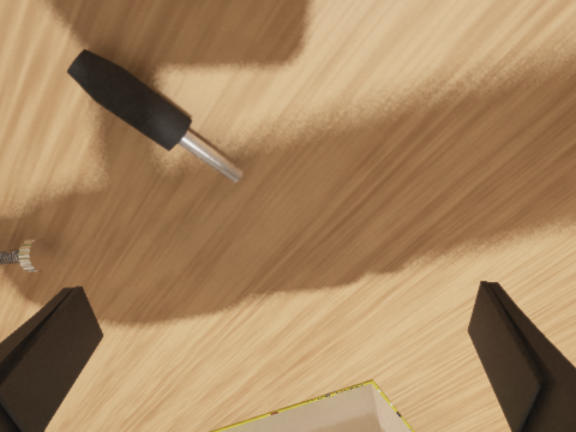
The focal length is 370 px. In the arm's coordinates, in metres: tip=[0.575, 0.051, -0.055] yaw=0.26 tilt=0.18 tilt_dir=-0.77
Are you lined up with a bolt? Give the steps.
Bolt: pixel (28, 256)
Spot straight below the gripper: (281, 232)
Gap right in the picture ≈ -0.070 m
Gap up in the picture ≈ 0.006 m (measured in the arm's xy plane; from this camera angle, the point appears below the landing spot)
Picture right, in the arm's axes = (cos(yaw), sin(yaw)) = (cos(0.26), sin(0.26)) = (0.966, 0.257)
Picture up, in the arm's axes = (-sin(yaw), cos(yaw)) = (-0.257, 0.966)
Move = gap right * picture right + gap up * picture up = -0.070 * (0.966, 0.257) + 0.006 * (-0.257, 0.966) = (-0.069, -0.012) m
Target = tip + move = (0.575, 0.051) + (-0.069, -0.012) = (0.506, 0.039) m
Distance to move = sqrt((-0.069)^2 + (-0.012)^2) = 0.070 m
Lined up (within 0.02 m)? 0.070 >= 0.02, so no
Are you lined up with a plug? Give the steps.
Plug: pixel (144, 109)
Spot straight below the gripper: (281, 232)
Gap right in the picture ≈ -0.026 m
Gap up in the picture ≈ 0.046 m
Picture right, in the arm's axes = (cos(yaw), sin(yaw)) = (cos(0.26), sin(0.26)) = (0.966, 0.257)
Picture up, in the arm's axes = (-sin(yaw), cos(yaw)) = (-0.257, 0.966)
Move = gap right * picture right + gap up * picture up = -0.026 * (0.966, 0.257) + 0.046 * (-0.257, 0.966) = (-0.037, 0.038) m
Target = tip + move = (0.575, 0.051) + (-0.037, 0.038) = (0.538, 0.089) m
Distance to move = sqrt((-0.037)^2 + 0.038^2) = 0.053 m
Lined up (within 0.02 m)? 0.053 >= 0.02, so no
